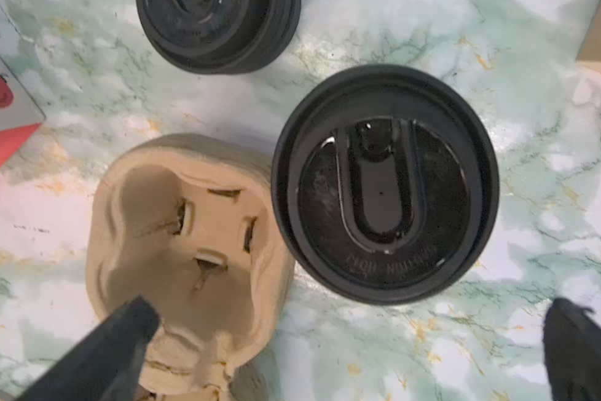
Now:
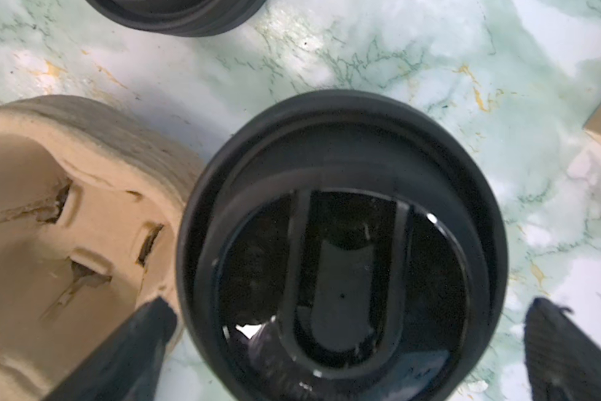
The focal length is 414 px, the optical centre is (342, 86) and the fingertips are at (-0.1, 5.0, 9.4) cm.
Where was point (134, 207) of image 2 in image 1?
[233, 208]
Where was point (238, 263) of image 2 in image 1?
[311, 189]
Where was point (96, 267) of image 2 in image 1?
[215, 259]
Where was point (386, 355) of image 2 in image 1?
[418, 227]
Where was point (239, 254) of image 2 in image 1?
[311, 183]
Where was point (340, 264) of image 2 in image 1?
[375, 173]
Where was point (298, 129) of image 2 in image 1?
[332, 99]
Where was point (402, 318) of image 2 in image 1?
[424, 199]
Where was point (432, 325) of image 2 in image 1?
[446, 200]
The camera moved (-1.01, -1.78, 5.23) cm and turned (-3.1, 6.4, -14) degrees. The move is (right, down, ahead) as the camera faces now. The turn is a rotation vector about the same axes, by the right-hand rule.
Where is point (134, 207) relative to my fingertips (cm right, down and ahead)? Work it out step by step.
In image 1: (233, 208)
Lens distortion: small
With the camera's turn undone = (233, 208) rotated by (3.1, -6.4, 14) degrees = (159, 152)
Parallax in y = 152 - 207 = -55 px
Pixels from centre = 152 - 86 = 66 px
Depth = (focal length * move down - pixels from centre * move ahead) / parallax = (414 * (-1.78) - 66 * 5.23) / (-55) = (-736.92 - 345.18) / (-55) = -1082.1 / (-55) = 19.7 cm
Right of the camera ≈ -10.0 cm
Down from the camera ≈ 5.4 cm
Offset = (right, down, depth) - fingertips = (-10.0, 5.4, 19.7) - (-0.1, 5.0, 9.4) = (-9.9, 0.4, 10.3) cm
Between the fingers? no
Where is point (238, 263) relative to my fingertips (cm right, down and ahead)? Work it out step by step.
In image 1: (311, 189)
Lens distortion: small
With the camera's turn undone = (311, 189) rotated by (3.1, -6.4, 14) degrees = (243, 151)
Parallax in y = 151 - 263 = -112 px
Pixels from centre = 151 - 86 = 65 px
Depth = (focal length * move down - pixels from centre * move ahead) / parallax = (414 * (-1.78) - 65 * 5.23) / (-112) = (-736.92 - 339.95) / (-112) = -1076.87 / (-112) = 9.6 cm
Right of the camera ≈ -2.4 cm
Down from the camera ≈ 3.9 cm
Offset = (right, down, depth) - fingertips = (-2.4, 3.9, 9.6) - (-0.1, 5.0, 9.4) = (-2.3, -1.1, 0.2) cm
Between the fingers? maybe
